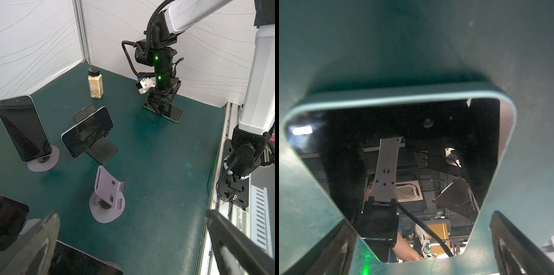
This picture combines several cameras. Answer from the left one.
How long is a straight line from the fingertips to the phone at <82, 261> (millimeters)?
approx 184mm
